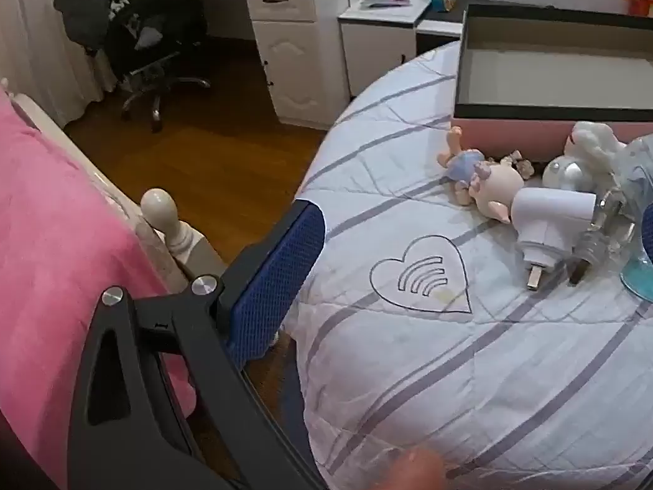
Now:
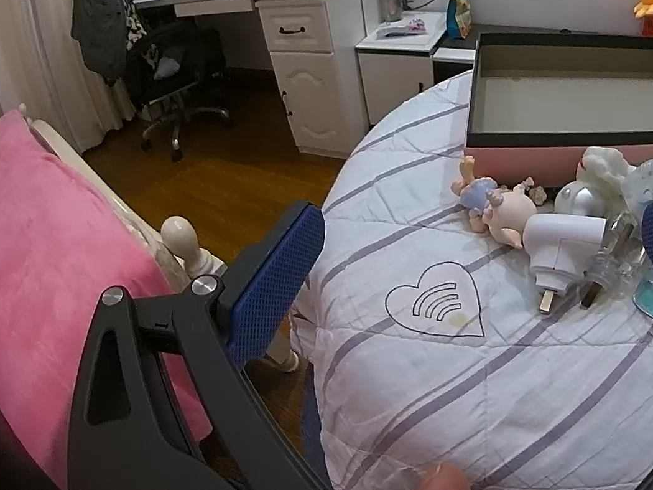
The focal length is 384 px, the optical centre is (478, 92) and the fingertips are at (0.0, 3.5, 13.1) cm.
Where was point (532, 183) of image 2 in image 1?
[519, 157]
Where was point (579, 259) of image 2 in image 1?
[567, 235]
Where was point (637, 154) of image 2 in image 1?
[626, 131]
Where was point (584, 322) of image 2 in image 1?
[572, 299]
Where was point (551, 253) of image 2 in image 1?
[539, 228]
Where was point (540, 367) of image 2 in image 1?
[527, 344]
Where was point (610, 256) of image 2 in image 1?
[598, 233]
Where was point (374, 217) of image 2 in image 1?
[358, 188]
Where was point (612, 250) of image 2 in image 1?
[601, 227]
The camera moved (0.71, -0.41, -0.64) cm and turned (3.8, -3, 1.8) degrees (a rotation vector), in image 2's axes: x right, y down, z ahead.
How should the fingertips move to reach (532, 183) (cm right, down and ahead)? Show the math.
In image 1: (519, 157)
Lens distortion: too large to triangulate
Depth by eye: about 31.2 cm
Right of the camera: about 4.5 cm
Down from the camera: about 7.6 cm
Offset = (right, down, depth) - fingertips = (4.5, 7.6, 31.2) - (0.0, 3.5, 13.1) = (4.5, 4.1, 18.1) cm
Would the fingertips close on that exact spot? no
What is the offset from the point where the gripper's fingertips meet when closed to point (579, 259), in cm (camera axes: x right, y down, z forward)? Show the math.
In image 1: (567, 235)
Lens distortion: too large to triangulate
Depth by eye: about 22.7 cm
Right of the camera: about 6.6 cm
Down from the camera: about 10.9 cm
Offset = (right, down, depth) - fingertips = (6.6, 10.9, 22.7) - (0.0, 3.5, 13.1) = (6.6, 7.4, 9.6) cm
Would the fingertips close on that exact spot? no
